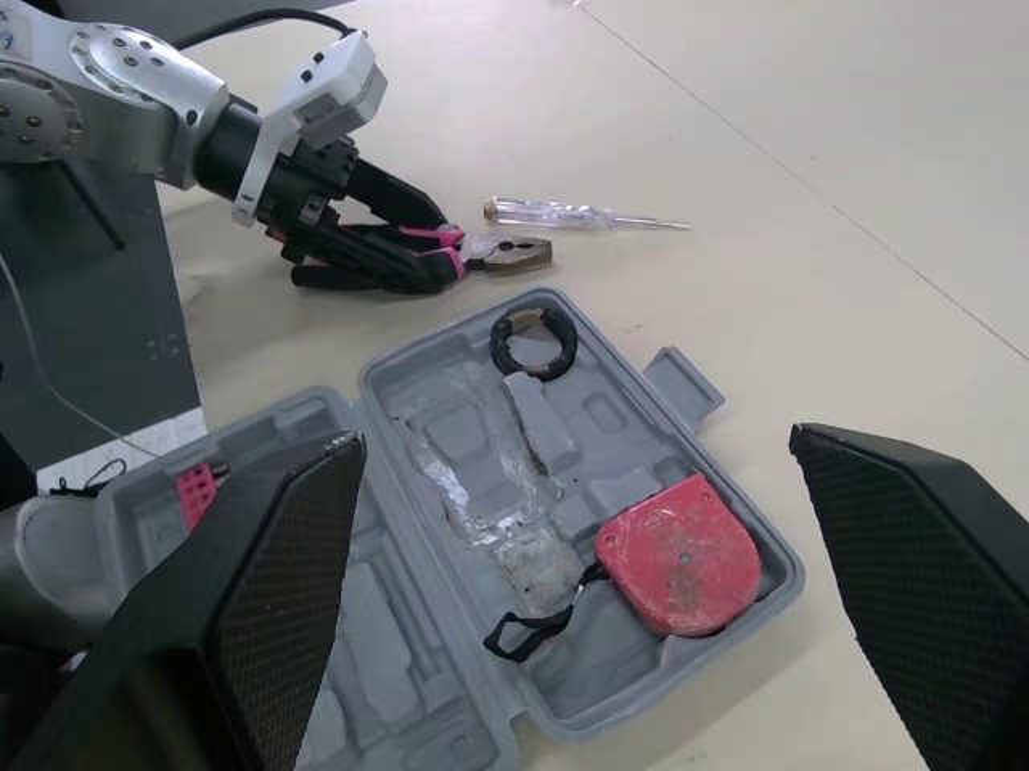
**If every pixel's x is replaced by image width minus x, does the pliers at (351, 257) then sit to the right or left of the black tape roll at (520, 320)?**
Right.

**If the pliers at (351, 257) were nudged slightly to the right in the image, would the gap between it and the strap at (552, 625) in the photo shrink?**
Yes.

**Looking from the bottom of the picture upward, is the black tape roll at (520, 320) seen earlier than the strap at (552, 625)?**
No.

